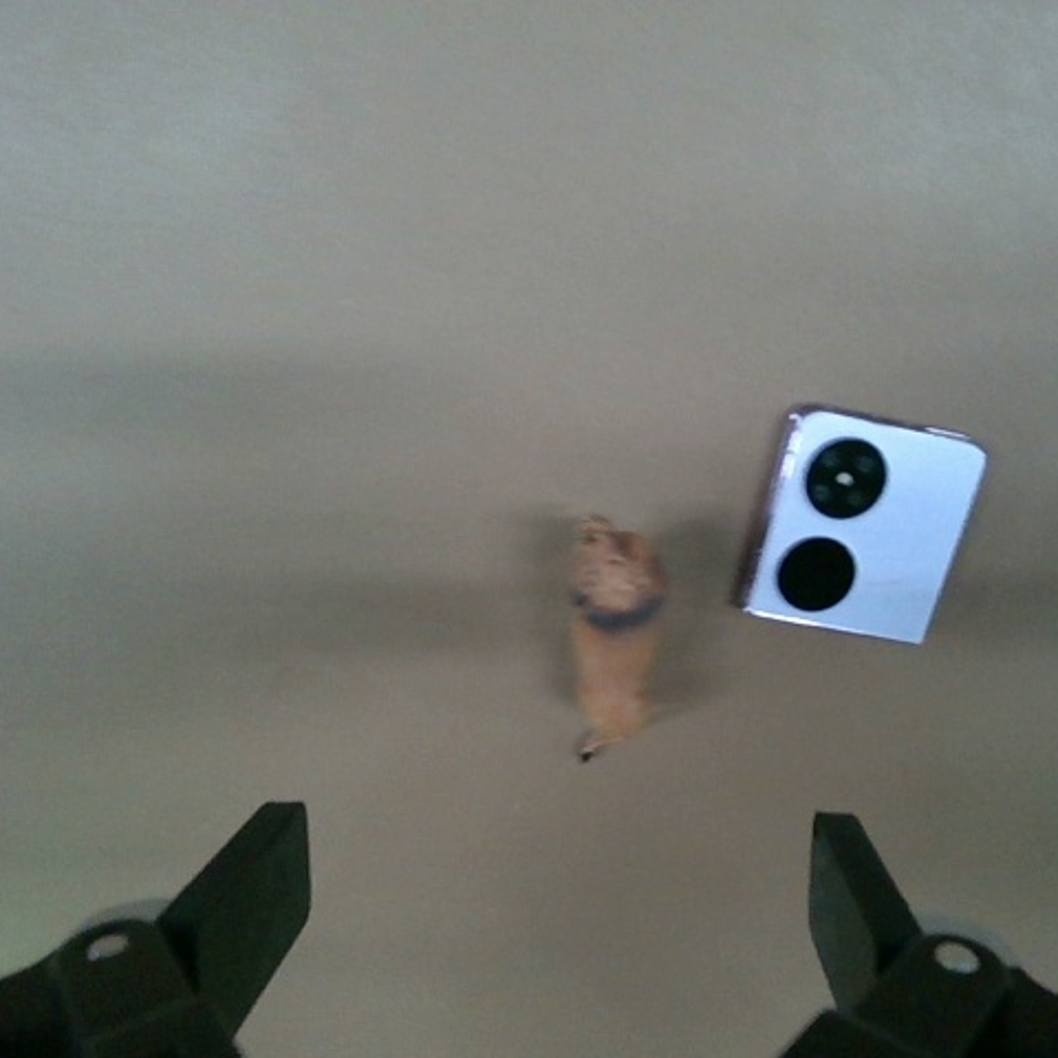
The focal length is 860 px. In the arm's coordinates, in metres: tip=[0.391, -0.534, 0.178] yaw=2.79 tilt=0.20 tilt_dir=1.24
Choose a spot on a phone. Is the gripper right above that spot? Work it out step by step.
Phone: at (867, 527)
Going straight down, the gripper lands at: (581, 622)
Gap right in the picture ≈ 0.107 m
Gap up in the picture ≈ 0.017 m
Picture right, in the arm's axes = (cos(yaw), sin(yaw)) = (cos(2.79), sin(2.79)) = (-0.939, 0.344)
Picture up, in the arm's axes = (-sin(yaw), cos(yaw)) = (-0.344, -0.939)
Move = gap right * picture right + gap up * picture up = 0.107 * (-0.939, 0.344) + 0.017 * (-0.344, -0.939) = (-0.106, 0.021) m
New position = tip + move = (0.391, -0.534) + (-0.106, 0.021) = (0.285, -0.513) m
Length of the move = sqrt((-0.106)^2 + 0.021^2) = 0.108 m
Lined up (within 0.02 m)? 0.108 >= 0.02, so no
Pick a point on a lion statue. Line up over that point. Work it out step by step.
Lion statue: at (613, 631)
Going straight down, the gripper lands at: (581, 622)
Gap right in the picture ≈ 0.011 m
Gap up in the picture ≈ -0.003 m
Picture right, in the arm's axes = (cos(yaw), sin(yaw)) = (cos(2.79), sin(2.79)) = (-0.939, 0.344)
Picture up, in the arm's axes = (-sin(yaw), cos(yaw)) = (-0.344, -0.939)
Move = gap right * picture right + gap up * picture up = 0.011 * (-0.939, 0.344) + (-0.003) * (-0.344, -0.939) = (-0.009, 0.007) m
New position = tip + move = (0.391, -0.534) + (-0.009, 0.007) = (0.382, -0.527) m
Length of the move = sqrt((-0.009)^2 + 0.007^2) = 0.011 m
Lined up before the move (within 0.02 m)? 0.011 < 0.02, so yes
